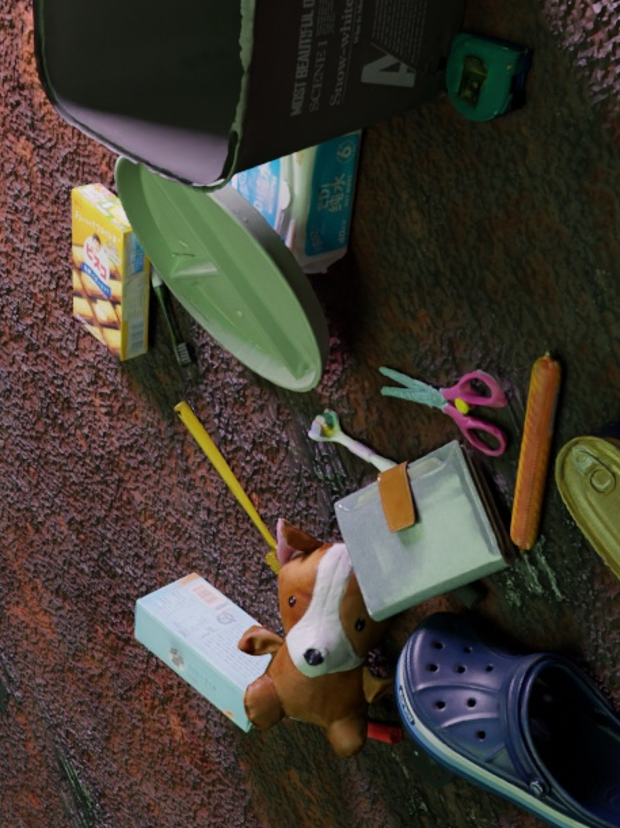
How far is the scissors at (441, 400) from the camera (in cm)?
94.3
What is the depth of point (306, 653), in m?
0.989
